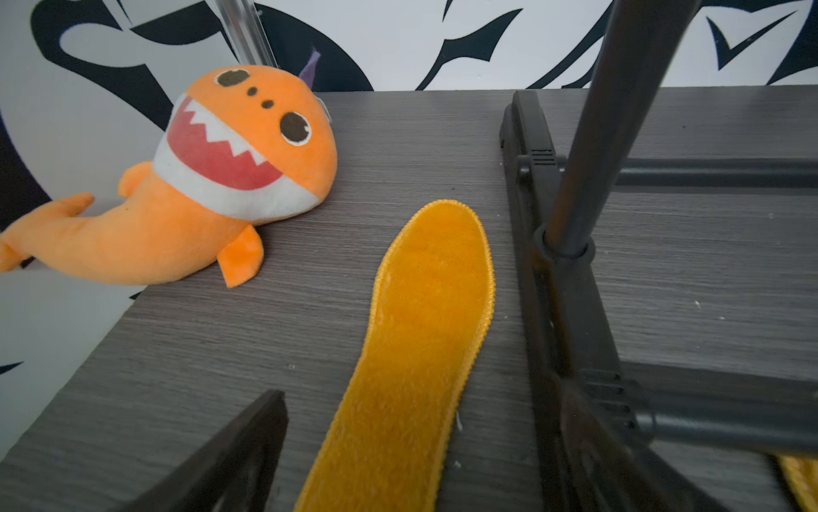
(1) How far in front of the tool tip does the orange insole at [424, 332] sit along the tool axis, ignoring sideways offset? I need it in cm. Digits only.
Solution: 6.5
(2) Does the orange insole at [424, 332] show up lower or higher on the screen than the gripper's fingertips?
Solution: higher
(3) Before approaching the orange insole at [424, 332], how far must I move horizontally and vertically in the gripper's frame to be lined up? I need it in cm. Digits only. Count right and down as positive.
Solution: [0.5, 2.9]
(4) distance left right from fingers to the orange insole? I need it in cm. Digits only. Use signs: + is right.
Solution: 0.5
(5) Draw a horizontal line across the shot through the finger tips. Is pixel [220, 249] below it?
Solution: no
